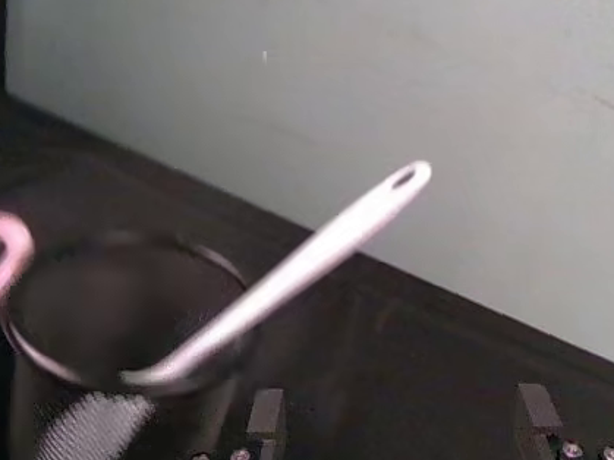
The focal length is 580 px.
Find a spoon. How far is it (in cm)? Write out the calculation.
Location: (296, 265)
Edge pixels: (138, 387), (431, 170)
Size in the image = sqrt((431 - 138)^2 + (387 - 170)^2) = 365 px
Actual size ≈ 12.5 cm
Distance from the camera = focal length * actual size / size in the image = 580 * 12.5 / 365 = 19.9 cm
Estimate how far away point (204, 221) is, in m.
0.44
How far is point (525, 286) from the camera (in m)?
0.79
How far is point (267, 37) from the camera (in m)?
0.77
